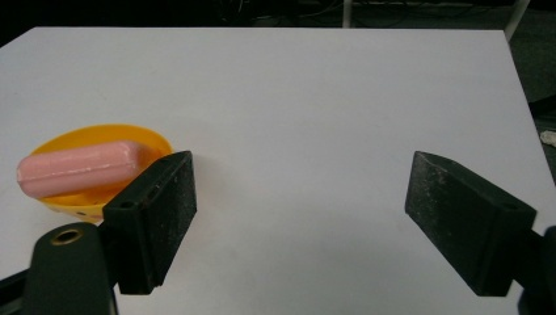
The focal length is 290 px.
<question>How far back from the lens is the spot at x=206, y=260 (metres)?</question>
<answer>Estimated at 0.205m.</answer>
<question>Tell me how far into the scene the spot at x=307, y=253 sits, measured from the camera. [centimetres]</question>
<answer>Looks like 19.8cm.</answer>
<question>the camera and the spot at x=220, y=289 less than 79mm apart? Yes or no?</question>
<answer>no</answer>
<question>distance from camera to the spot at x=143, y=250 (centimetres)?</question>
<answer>Depth: 6.7cm.</answer>
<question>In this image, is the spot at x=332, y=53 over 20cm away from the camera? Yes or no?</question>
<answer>yes</answer>
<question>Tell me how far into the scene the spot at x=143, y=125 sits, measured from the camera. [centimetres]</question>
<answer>Estimated at 31.2cm.</answer>
